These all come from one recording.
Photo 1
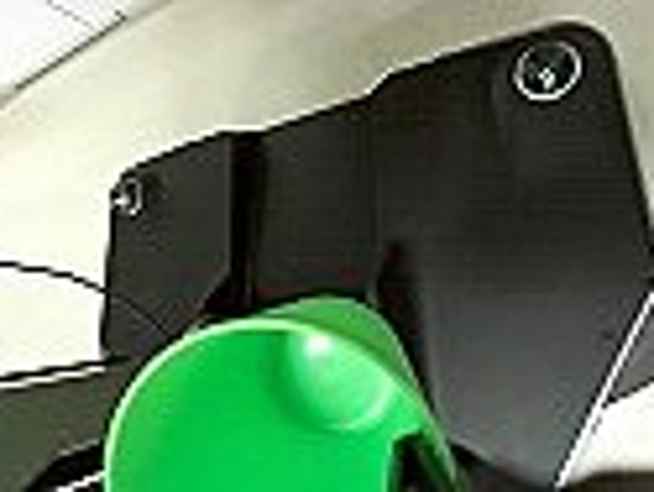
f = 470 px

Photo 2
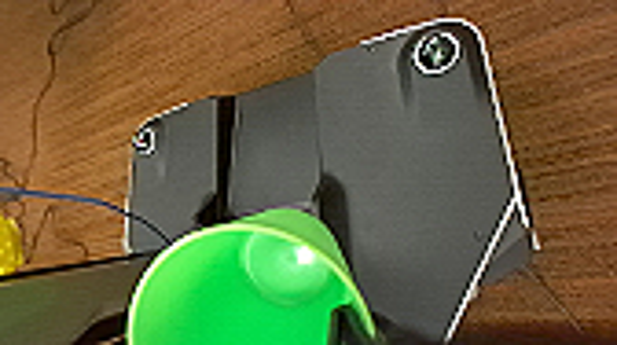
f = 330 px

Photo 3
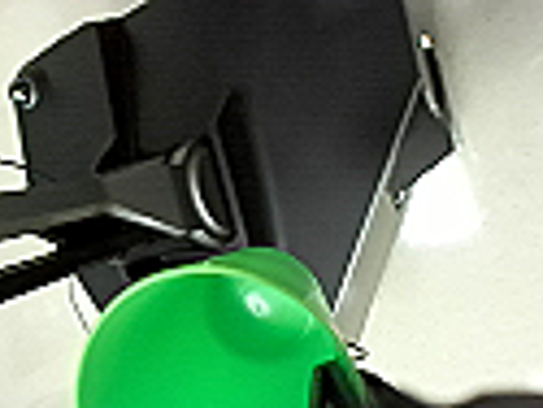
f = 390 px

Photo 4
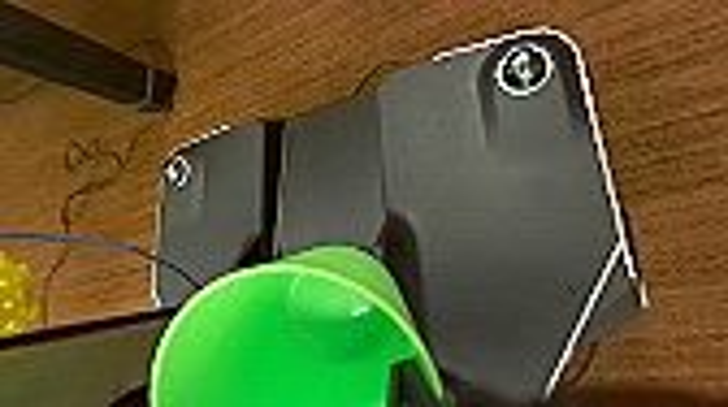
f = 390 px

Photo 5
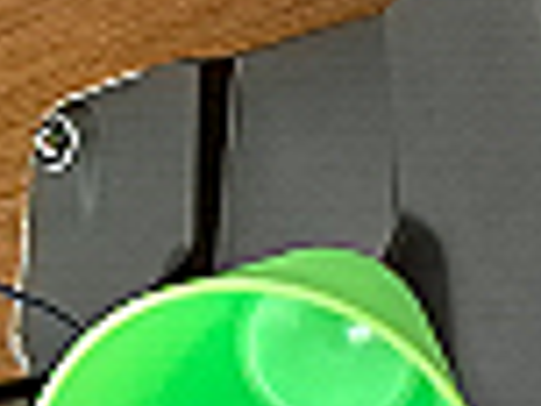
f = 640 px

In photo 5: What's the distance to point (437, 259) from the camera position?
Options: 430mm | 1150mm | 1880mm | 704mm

430mm

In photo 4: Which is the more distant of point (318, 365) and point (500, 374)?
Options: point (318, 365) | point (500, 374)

point (500, 374)

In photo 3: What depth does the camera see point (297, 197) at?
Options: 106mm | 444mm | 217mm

444mm

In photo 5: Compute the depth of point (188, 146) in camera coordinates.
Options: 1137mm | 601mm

601mm

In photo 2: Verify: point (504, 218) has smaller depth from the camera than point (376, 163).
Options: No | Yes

Yes

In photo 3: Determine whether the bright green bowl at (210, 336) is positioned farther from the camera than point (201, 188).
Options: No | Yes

No

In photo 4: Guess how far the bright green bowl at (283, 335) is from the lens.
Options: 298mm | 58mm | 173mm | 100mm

173mm

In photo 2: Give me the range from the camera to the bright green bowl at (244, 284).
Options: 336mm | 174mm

174mm

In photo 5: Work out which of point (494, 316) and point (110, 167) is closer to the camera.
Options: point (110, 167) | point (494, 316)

point (494, 316)

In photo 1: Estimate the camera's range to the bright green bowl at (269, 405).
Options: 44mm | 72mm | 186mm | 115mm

186mm

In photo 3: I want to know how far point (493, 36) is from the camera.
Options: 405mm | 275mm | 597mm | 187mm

597mm

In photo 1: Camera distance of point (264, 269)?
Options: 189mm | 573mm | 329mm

573mm

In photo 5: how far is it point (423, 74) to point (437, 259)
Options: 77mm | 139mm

139mm

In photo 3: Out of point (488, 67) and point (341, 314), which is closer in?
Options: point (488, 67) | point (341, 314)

point (341, 314)

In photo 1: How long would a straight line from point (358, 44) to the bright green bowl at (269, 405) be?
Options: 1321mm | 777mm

777mm

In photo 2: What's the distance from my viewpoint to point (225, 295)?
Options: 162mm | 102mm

162mm

